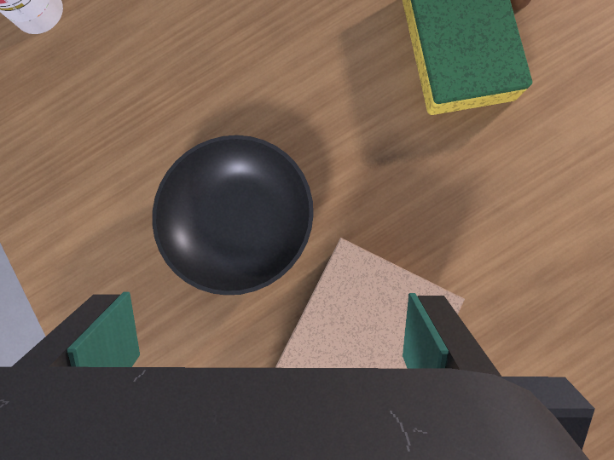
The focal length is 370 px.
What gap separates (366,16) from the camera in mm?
317

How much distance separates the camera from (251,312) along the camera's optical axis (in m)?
0.28

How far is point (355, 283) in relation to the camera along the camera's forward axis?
0.716ft

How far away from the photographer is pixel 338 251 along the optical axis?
222mm

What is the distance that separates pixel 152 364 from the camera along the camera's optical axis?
28.2 centimetres

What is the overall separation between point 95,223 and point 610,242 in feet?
1.30

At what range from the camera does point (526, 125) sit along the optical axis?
29.5 cm

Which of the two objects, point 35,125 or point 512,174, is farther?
point 35,125

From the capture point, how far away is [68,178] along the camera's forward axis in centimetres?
30.9

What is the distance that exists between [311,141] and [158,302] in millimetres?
175

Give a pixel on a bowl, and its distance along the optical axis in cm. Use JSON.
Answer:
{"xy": [232, 215], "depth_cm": 29.3}

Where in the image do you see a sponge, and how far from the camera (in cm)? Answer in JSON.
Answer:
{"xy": [466, 53], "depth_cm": 28.1}

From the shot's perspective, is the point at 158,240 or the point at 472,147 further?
the point at 472,147

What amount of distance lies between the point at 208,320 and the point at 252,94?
7.32 inches

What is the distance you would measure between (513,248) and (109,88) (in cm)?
35.3

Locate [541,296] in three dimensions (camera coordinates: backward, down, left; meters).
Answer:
(-0.275, 0.048, -0.172)

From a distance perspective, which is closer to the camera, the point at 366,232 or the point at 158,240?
the point at 158,240

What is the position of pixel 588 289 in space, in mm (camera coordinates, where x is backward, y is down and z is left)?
(-274, 43, -206)

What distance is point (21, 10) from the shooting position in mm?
306
